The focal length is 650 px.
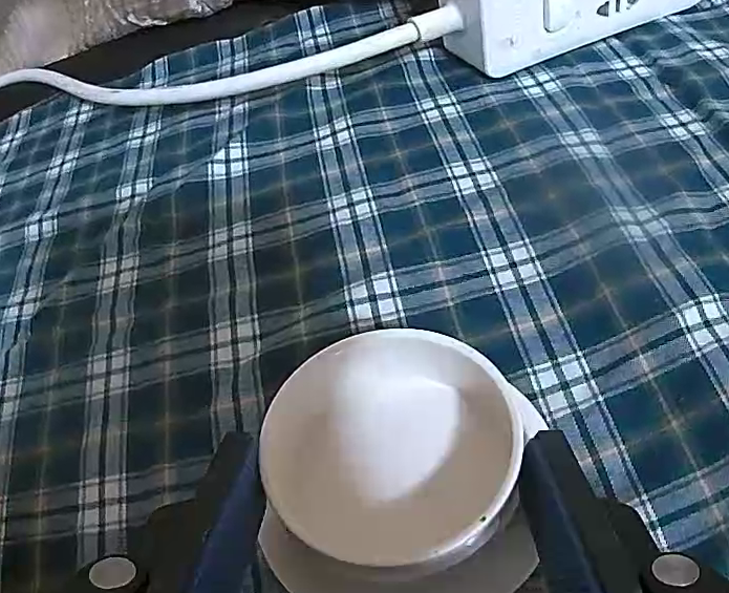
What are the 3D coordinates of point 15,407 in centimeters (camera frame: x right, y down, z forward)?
(-10.2, 3.3, 16.6)

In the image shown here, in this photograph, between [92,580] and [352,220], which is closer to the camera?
[92,580]

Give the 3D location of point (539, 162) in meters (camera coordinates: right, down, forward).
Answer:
(0.053, -0.041, 0.190)

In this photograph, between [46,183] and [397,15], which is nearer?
[46,183]

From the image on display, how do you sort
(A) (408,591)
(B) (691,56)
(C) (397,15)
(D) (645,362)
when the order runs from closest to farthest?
(A) (408,591) → (D) (645,362) → (B) (691,56) → (C) (397,15)

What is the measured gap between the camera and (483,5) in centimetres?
20.1

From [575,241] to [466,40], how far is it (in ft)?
0.320

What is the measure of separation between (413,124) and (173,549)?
0.167 metres

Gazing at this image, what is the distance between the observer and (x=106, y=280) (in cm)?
19.2

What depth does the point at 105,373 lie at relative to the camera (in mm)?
169

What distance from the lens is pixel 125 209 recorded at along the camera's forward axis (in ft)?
0.700

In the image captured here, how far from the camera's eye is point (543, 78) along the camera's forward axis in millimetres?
220

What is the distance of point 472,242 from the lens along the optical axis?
0.174m

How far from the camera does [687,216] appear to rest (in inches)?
6.49

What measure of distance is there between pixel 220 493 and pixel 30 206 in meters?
0.182

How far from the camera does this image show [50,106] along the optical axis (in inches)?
10.98

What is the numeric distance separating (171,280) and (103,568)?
11.9cm

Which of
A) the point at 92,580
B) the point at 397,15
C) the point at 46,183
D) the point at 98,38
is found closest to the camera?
the point at 92,580

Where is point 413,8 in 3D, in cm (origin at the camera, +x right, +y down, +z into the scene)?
(2.1, -12.8, 26.8)

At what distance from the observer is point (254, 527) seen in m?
0.108

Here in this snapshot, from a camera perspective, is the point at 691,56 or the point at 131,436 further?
the point at 691,56

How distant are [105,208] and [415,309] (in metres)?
0.123

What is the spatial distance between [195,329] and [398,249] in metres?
0.060
